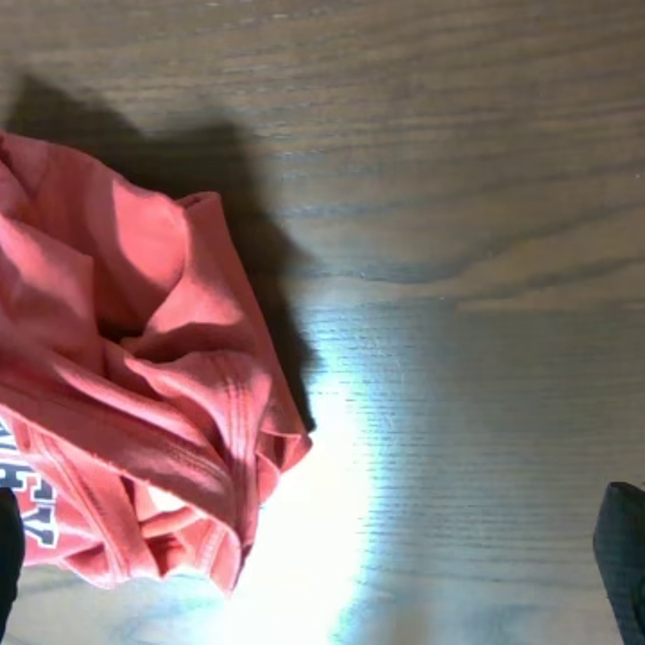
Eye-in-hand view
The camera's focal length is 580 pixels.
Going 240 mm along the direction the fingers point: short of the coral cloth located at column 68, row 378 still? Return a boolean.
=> False
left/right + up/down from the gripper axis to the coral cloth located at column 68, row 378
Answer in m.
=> Left by 0.094 m, then down by 0.046 m.
